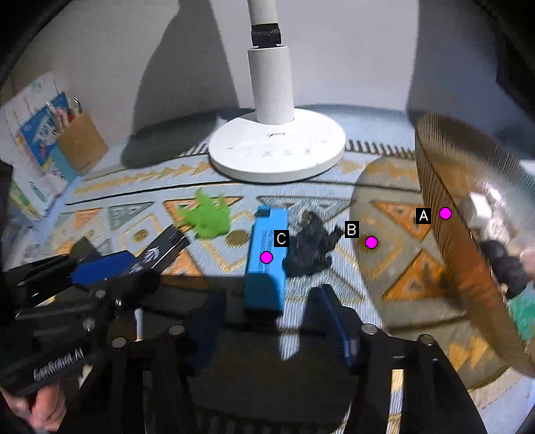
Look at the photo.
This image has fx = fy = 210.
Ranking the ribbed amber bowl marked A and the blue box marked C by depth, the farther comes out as the blue box.
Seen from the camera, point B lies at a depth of 5.5 inches.
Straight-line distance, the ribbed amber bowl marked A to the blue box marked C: 4.2 inches.
